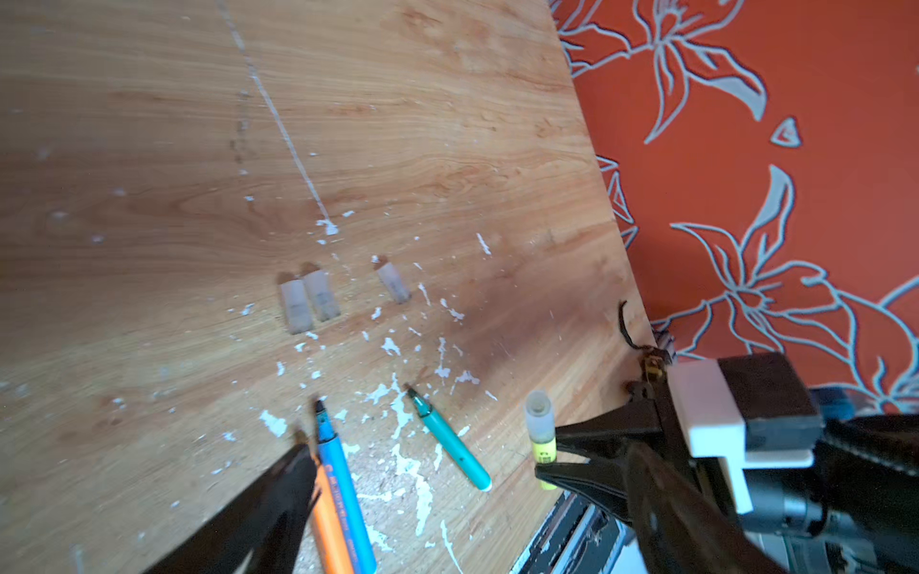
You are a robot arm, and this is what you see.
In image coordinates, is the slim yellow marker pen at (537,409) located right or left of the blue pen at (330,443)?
Right.
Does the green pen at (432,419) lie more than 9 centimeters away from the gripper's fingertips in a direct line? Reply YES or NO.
YES.
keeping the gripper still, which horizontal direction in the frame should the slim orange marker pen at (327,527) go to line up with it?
Right.
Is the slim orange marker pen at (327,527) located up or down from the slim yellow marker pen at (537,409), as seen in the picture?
Down.
